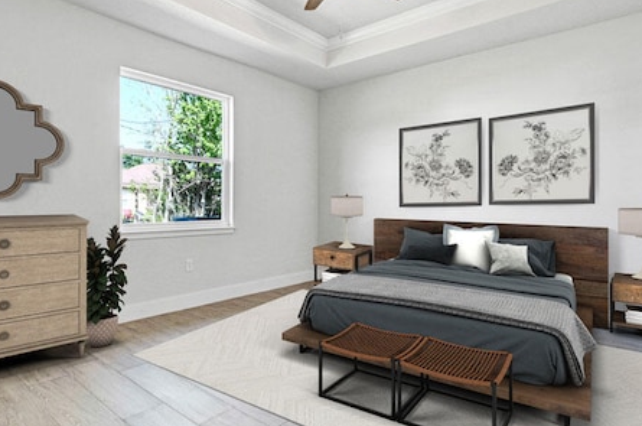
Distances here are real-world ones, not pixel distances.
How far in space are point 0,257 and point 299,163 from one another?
12.1ft

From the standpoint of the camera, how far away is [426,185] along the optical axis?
4911 mm

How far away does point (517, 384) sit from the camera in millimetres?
2168

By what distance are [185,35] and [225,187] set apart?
5.34 ft

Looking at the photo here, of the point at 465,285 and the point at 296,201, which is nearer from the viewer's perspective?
the point at 465,285

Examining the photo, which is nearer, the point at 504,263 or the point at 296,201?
the point at 504,263

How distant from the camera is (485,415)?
2130 mm

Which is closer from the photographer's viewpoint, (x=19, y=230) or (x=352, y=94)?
(x=19, y=230)

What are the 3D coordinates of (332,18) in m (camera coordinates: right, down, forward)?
(0.11, -2.06, 4.34)

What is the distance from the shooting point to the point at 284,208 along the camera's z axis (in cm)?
537

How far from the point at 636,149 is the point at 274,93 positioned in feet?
12.6

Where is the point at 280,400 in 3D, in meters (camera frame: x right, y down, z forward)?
(-0.23, 1.06, 2.25)

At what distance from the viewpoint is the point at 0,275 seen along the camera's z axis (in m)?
2.47

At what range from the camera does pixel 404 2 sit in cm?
402

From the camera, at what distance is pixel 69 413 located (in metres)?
2.05

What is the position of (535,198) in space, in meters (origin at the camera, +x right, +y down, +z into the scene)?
(2.17, -0.14, 4.20)

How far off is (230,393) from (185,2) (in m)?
3.11

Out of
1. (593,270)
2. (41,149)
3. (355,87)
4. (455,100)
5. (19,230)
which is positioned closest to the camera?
(19,230)

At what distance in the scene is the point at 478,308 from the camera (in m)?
2.42

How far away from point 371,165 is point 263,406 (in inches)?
148

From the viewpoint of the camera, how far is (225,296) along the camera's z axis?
15.0 feet

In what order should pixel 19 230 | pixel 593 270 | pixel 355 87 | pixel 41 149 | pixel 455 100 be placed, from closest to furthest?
pixel 19 230 → pixel 41 149 → pixel 593 270 → pixel 455 100 → pixel 355 87

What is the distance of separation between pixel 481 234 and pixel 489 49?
2045 millimetres
